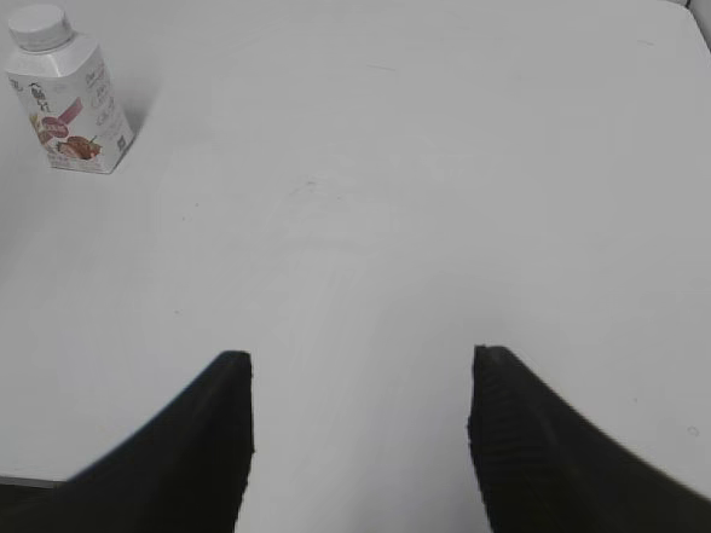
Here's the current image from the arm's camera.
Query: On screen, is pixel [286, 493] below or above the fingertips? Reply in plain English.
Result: Pixel [286, 493] appears below the fingertips in the shot.
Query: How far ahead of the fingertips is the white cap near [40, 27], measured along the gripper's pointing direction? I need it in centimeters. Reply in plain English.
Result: The white cap near [40, 27]: 31.4 cm.
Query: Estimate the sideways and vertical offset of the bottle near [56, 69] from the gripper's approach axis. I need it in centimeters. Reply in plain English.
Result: To line the gripper up with the bottle near [56, 69] in its own frame, it should move 19.3 cm to the left and 3.0 cm up.
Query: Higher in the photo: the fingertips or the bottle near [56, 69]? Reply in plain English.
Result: In the photo, the bottle near [56, 69] appears higher than the fingertips.
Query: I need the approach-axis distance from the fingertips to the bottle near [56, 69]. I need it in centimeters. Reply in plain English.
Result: Something like 31.3 cm.
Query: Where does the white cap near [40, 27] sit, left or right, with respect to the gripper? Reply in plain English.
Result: Left, no doubt.
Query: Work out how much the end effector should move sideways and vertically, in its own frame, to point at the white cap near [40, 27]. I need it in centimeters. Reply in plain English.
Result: Move the gripper 19.9 cm to the left and 5.5 cm up.
